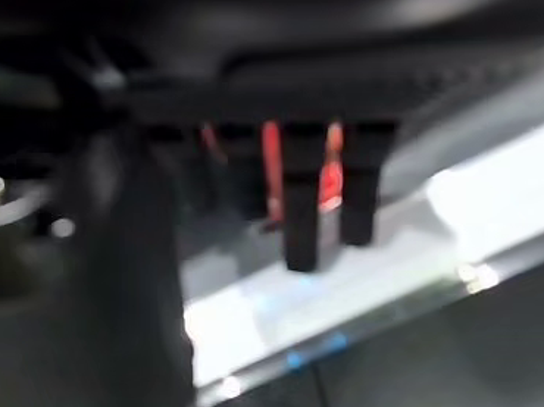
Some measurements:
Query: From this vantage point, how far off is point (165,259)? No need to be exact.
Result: 7 cm
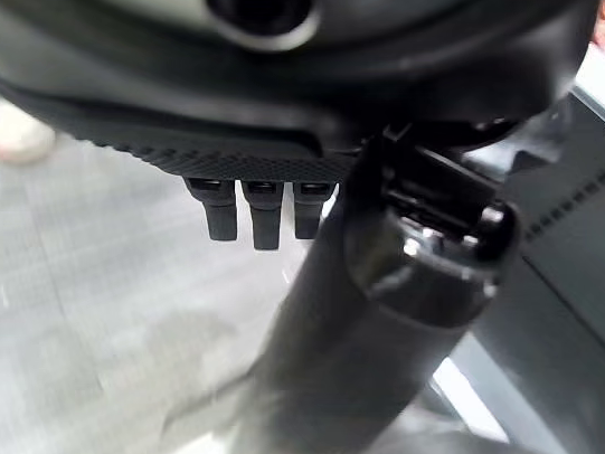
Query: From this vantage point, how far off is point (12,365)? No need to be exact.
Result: 46 cm
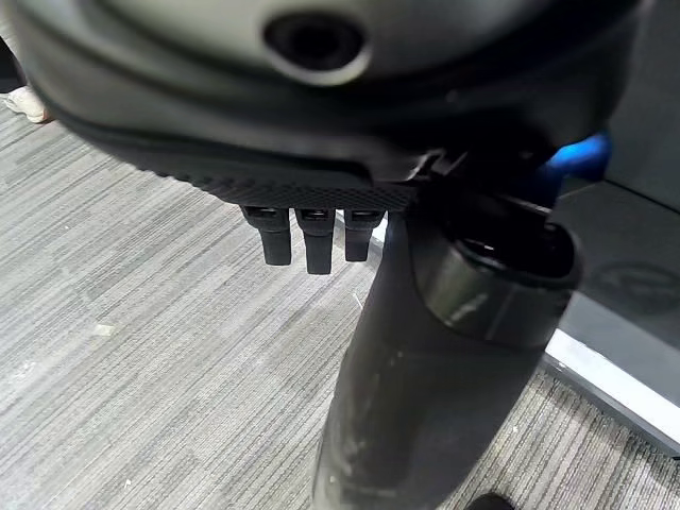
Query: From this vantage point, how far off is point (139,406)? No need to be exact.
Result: 51 cm
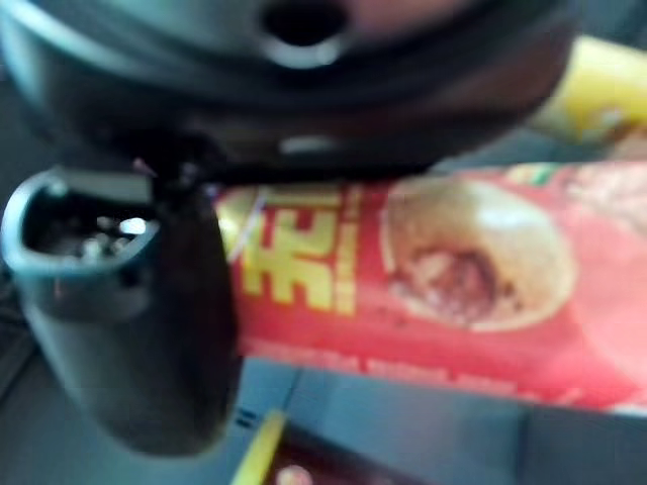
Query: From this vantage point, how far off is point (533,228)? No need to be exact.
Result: 7 cm
